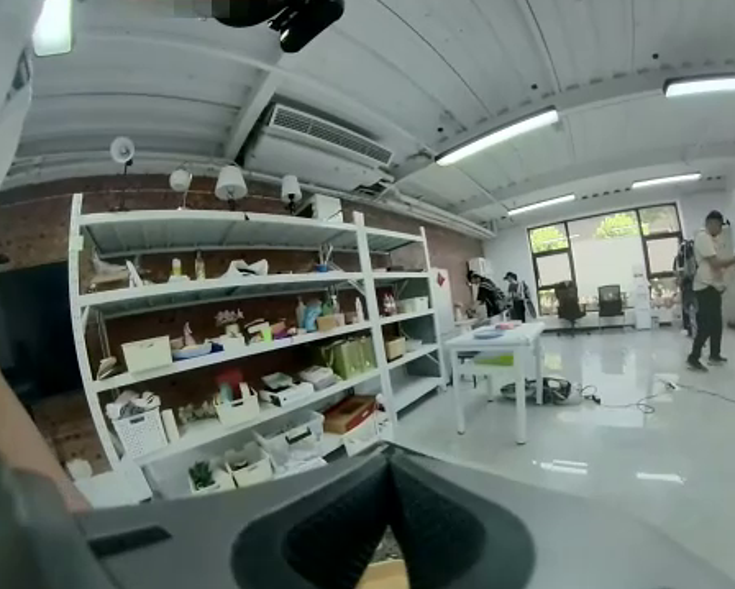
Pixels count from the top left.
Seen from the camera, of point [379, 171] and the white table at [502, 348] the further one is point [379, 171].
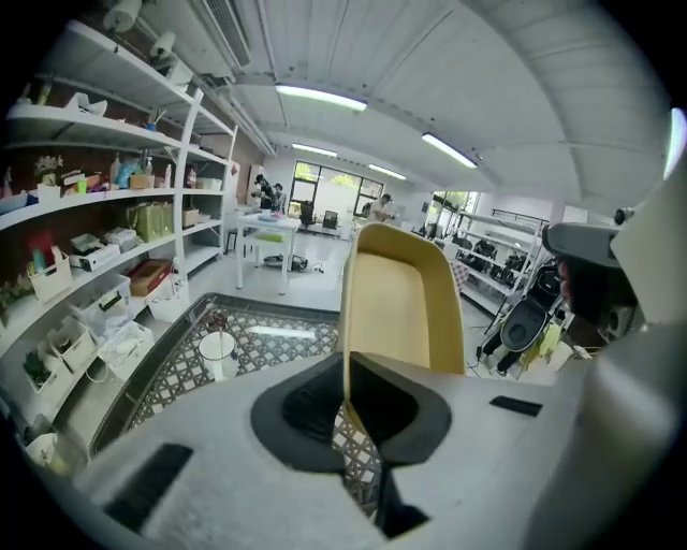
Seen from the camera, of point [324, 350] and point [229, 230] the further one is point [229, 230].
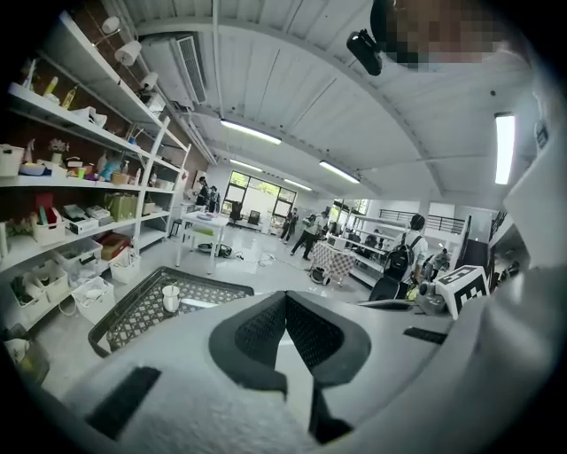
Seen from the camera, of point [161, 183] and the hall at [266, 252] the further one is the hall at [266, 252].
